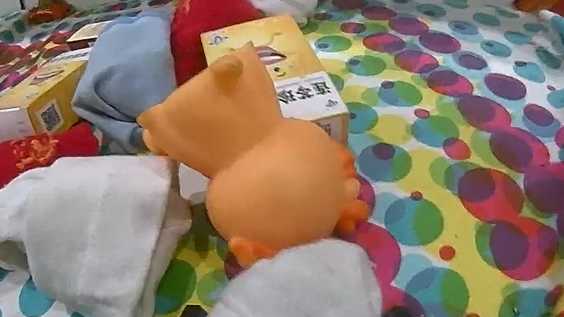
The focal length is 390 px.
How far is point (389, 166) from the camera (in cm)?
16.7
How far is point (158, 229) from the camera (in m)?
0.12
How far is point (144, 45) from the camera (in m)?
0.18
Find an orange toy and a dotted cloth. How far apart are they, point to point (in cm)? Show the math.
Orange toy: at (284, 185), depth ≈ 11.3 cm
Dotted cloth: at (558, 224), depth ≈ 13.3 cm
Offset in the image plane ≈ 11.3 cm
Depth offset = 13.3 − 11.3 = 2.0 cm
Distance = √(offset in the image plane² + depth offset²) = √(11.3² + 2.0²) = 11.5 cm
